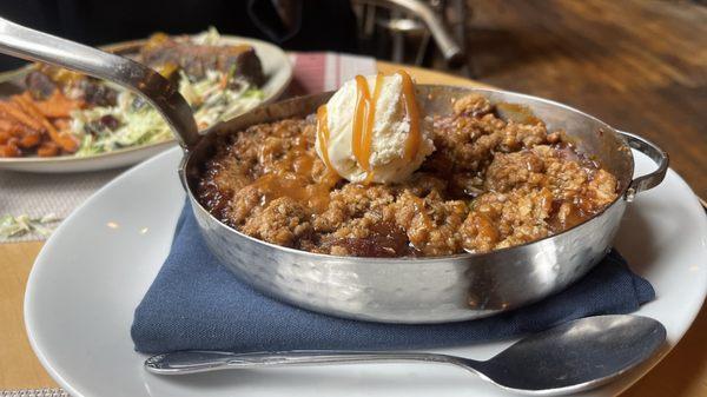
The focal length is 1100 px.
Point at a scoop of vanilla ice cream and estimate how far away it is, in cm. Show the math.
Position in the image: (382, 133)
Opposite edges: (329, 101), (420, 164)
Span in the image = √((420 − 329)² + (164 − 101)²) = 111 px
Real span ≈ 4.6 cm
Depth = focal length × real span / span in the image = 1100 × 4.6 / 111 = 45.6 cm
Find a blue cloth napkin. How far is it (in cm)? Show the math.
Position in the image: (281, 325)
Opposite edges: (136, 311), (648, 300)
Span in the image = √((648 − 136)² + (311 − 300)²) = 512 px
Real span ≈ 19.8 cm
Depth = focal length × real span / span in the image = 1100 × 19.8 / 512 = 42.5 cm
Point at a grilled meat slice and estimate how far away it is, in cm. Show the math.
Position in the image: (203, 58)
Opposite edges: (140, 48), (262, 67)
Span in the image = √((262 − 140)² + (67 − 48)²) = 123 px
Real span ≈ 7.8 cm
Depth = focal length × real span / span in the image = 1100 × 7.8 / 123 = 69.8 cm
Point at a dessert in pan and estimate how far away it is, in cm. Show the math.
Position in the image: (402, 178)
Opposite edges: (204, 174), (614, 178)
Span in the image = √((614 − 204)² + (178 − 174)²) = 410 px
Real span ≈ 17.2 cm
Depth = focal length × real span / span in the image = 1100 × 17.2 / 410 = 46.1 cm
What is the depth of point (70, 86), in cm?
67.3
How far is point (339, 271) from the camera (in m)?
0.404
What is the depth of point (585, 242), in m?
0.416
